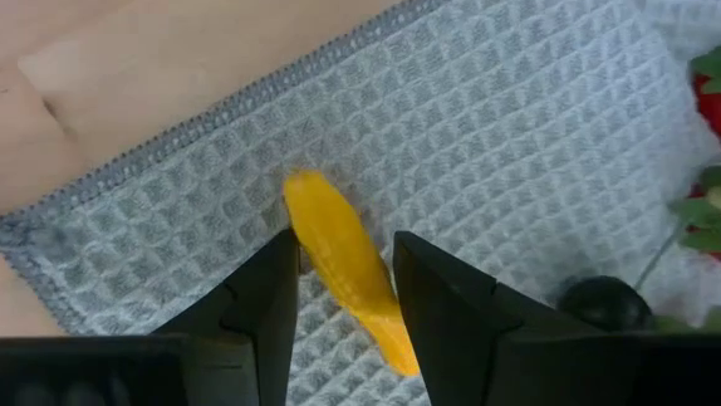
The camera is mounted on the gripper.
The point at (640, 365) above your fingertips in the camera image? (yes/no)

no

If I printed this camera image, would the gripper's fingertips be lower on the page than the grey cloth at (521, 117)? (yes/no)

yes

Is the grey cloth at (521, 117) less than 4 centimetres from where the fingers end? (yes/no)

no

